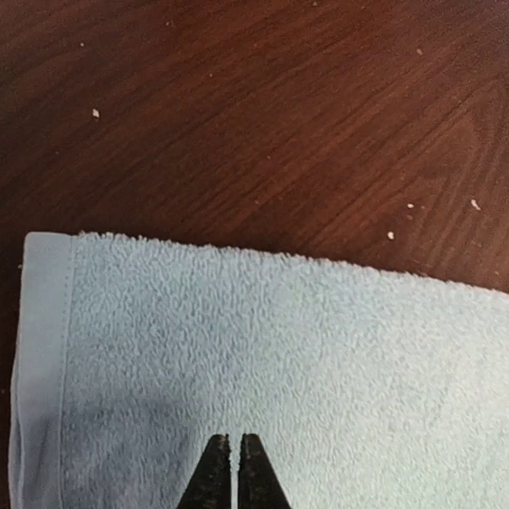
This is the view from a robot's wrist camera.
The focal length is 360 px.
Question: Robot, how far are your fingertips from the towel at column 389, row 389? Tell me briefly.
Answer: From the end effector fingertips to the towel at column 389, row 389 it is 2.8 in.

